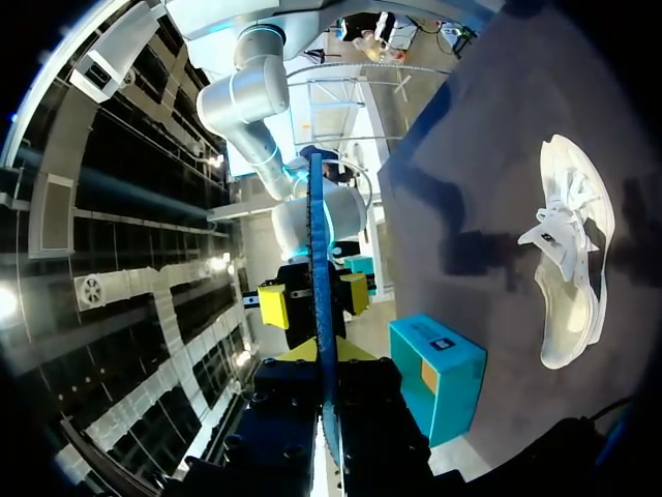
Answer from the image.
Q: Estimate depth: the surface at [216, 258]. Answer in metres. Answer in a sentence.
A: The estimated depth of the surface at [216, 258] from the camera is 7.67 m.
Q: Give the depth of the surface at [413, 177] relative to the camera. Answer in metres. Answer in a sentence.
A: From where the picture was taken, the surface at [413, 177] is about 0.67 m away.
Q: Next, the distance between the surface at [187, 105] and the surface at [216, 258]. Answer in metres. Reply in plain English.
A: Straight-line distance, the surface at [187, 105] to the surface at [216, 258]: 5.89 m.
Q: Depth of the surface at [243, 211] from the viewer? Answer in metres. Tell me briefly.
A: The camera depth at the surface at [243, 211] is 7.14 m.
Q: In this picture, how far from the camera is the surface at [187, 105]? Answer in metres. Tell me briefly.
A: The surface at [187, 105] is at a depth of 4.94 m.
